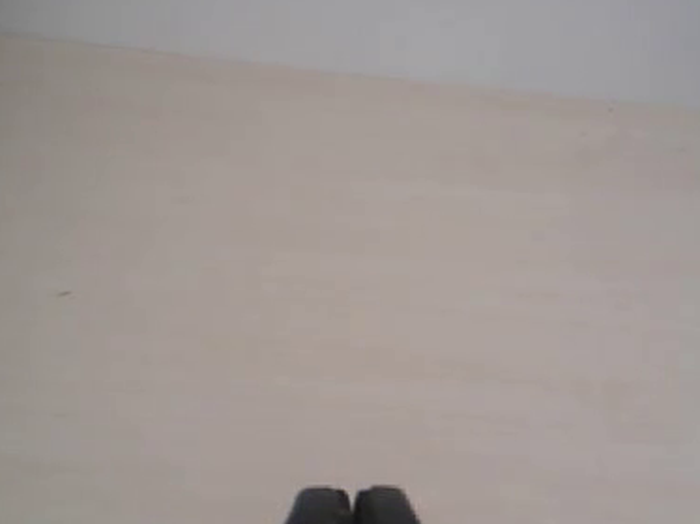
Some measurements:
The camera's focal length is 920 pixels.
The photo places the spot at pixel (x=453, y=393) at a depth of four hundred thirty millimetres.
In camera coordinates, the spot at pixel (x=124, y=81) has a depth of six hundred sixty-three millimetres.
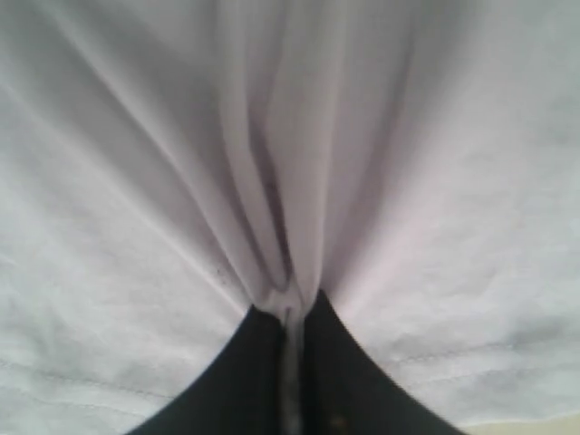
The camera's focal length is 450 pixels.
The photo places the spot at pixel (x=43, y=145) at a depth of one hundred thirty-five millimetres.
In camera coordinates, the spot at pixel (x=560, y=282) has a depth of one hundred forty-four millimetres.
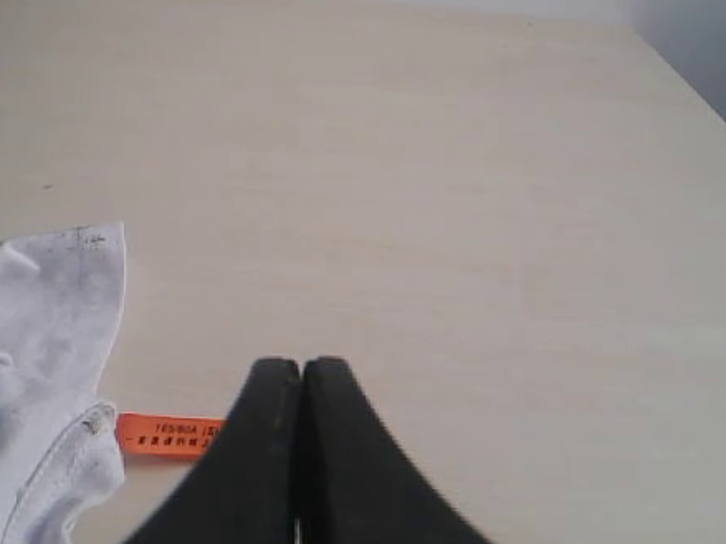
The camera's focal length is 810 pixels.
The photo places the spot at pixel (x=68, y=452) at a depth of two hundred seventy-three millimetres.
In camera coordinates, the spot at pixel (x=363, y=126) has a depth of five hundred fifty-two millimetres.
